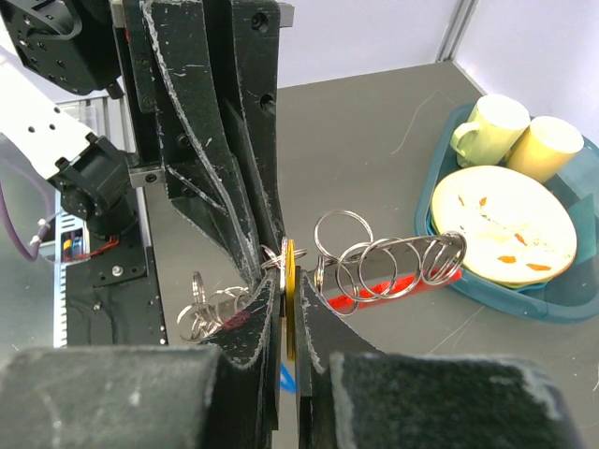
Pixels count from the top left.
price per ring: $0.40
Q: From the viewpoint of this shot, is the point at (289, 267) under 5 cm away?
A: No.
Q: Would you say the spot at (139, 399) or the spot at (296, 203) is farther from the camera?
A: The spot at (296, 203).
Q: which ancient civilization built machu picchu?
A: the inca built machu picchu in the 15th century.
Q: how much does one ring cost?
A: $0.40
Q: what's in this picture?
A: black robot grippers are holding a bunch of wire rings and colorful pieces over a grey table, with a teal bin of yellow dishes off to the right.
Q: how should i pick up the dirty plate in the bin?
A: hold it firmly by the rim and keep it level so the bits of food don't slide off.
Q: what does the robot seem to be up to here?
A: it looks like two grippers are handling or passing a bunch of metal rings with colorful pieces between them.
